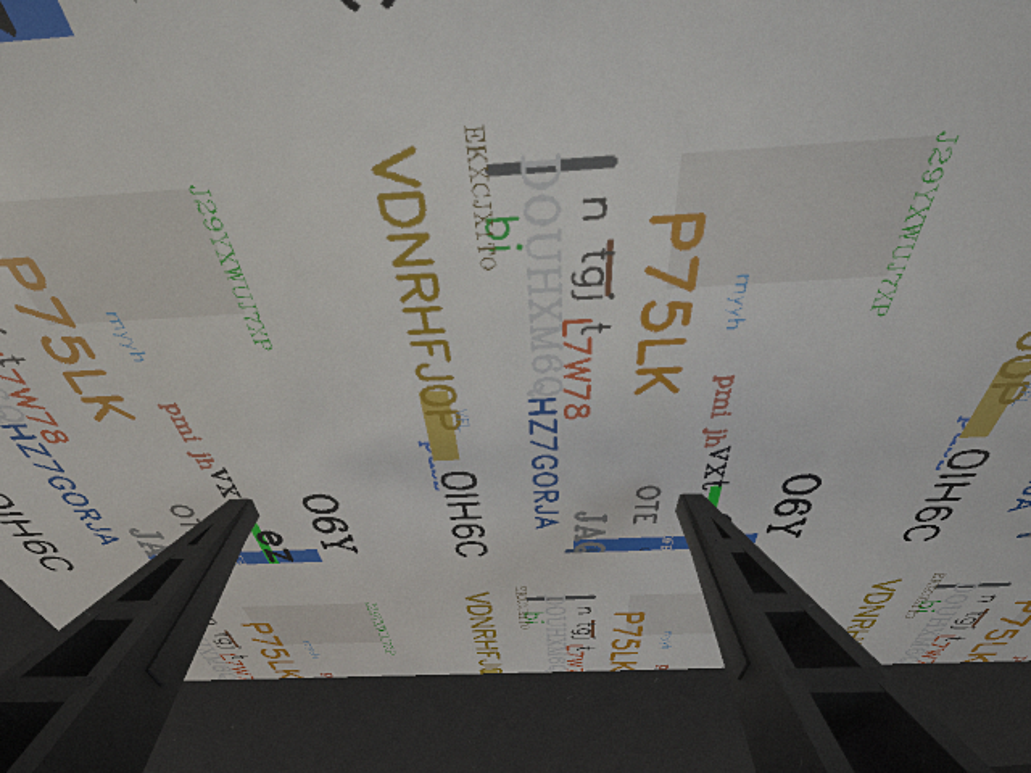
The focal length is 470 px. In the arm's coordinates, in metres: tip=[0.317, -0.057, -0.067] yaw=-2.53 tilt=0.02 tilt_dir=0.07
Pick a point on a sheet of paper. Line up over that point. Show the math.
Sheet of paper: at (519, 319)
Where the gripper would land: (471, 469)
Error right in the picture ≈ 0.011 m
Error up in the picture ≈ 0.036 m
Picture right, in the arm's axes = (cos(yaw), sin(yaw)) = (cos(-2.53), sin(-2.53)) = (-0.819, -0.574)
Picture up, in the arm's axes = (-sin(yaw), cos(yaw)) = (0.574, -0.819)
Move = error right · picture right + error up · picture up = 0.011 · (-0.819, -0.574) + 0.036 · (0.574, -0.819) = (0.012, -0.036) m
New position = tip + move = (0.317, -0.057) + (0.012, -0.036) = (0.329, -0.093) m
Distance to move = √(0.012² + (-0.036)²) = 0.038 m
Lined up before moving (within 0.02 m)? 0.038 ≥ 0.02, so no
